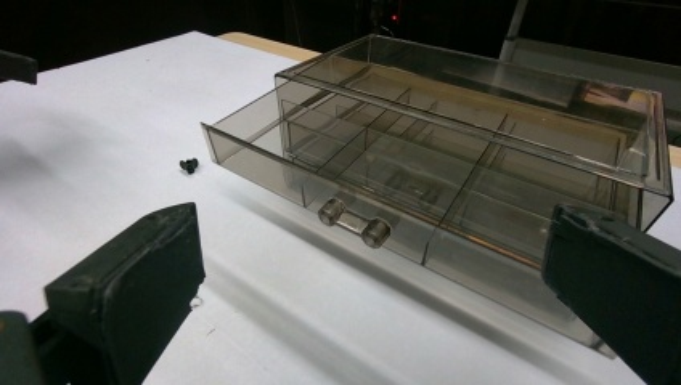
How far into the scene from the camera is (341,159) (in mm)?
252

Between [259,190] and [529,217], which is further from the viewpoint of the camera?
[259,190]

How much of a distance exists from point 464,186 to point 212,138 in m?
0.15

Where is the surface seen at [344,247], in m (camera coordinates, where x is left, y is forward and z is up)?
(-0.003, 0.261, -0.042)

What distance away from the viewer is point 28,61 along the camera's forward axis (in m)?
0.32

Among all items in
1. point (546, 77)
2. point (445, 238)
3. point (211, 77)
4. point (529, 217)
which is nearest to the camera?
point (445, 238)

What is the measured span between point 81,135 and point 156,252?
0.40m

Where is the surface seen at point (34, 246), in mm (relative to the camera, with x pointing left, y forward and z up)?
(228, 259, -41)

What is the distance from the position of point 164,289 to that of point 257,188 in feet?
0.81

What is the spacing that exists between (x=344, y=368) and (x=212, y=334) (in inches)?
3.19

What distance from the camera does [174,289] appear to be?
73mm

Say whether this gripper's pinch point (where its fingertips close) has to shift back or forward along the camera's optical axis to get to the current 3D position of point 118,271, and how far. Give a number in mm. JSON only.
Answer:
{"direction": "back", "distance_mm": 55}

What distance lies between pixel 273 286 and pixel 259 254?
0.03m

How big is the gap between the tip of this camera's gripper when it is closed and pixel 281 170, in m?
0.09

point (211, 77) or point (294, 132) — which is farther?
point (211, 77)

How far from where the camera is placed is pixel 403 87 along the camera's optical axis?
31.4 centimetres

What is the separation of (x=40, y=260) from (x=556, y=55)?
1.54 meters

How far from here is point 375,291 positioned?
0.23 meters

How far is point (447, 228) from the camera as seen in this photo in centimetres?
14.7

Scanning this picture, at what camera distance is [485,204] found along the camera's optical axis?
0.663 ft

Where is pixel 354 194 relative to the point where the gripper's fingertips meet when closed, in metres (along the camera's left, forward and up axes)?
(0.002, 0.052, 0.005)

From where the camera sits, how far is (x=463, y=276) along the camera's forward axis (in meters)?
0.15

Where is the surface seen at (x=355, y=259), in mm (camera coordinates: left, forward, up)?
(-11, 252, -49)

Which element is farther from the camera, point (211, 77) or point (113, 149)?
point (211, 77)

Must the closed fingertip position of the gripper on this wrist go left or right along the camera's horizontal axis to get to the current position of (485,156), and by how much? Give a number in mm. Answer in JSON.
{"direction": "right", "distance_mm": 71}

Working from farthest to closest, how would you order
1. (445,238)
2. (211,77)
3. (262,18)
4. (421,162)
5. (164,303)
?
(262,18) > (211,77) > (421,162) > (445,238) > (164,303)

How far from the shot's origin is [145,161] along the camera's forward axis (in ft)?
1.13
